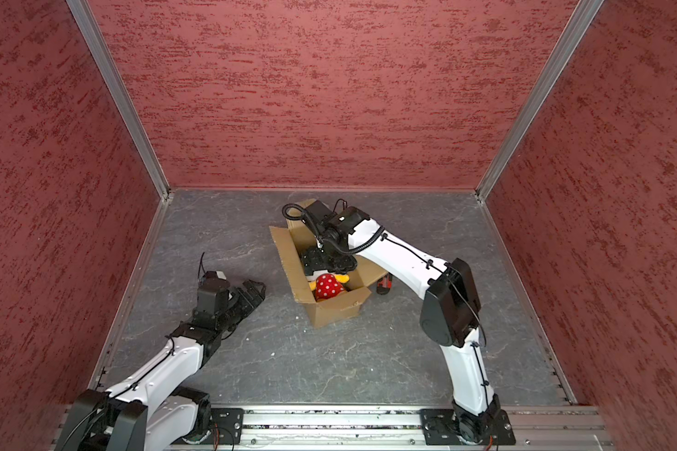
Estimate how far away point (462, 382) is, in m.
0.621
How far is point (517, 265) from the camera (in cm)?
108.1
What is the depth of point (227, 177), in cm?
123.2
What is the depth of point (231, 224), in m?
1.137
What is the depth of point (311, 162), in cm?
116.1
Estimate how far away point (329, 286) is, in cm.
90.2
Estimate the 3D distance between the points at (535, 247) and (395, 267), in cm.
66.3
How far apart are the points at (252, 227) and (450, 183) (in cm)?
75.0
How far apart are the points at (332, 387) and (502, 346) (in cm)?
46.3
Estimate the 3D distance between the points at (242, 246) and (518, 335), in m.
0.834
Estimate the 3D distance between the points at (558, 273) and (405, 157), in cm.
55.2
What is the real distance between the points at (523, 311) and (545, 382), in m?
0.195
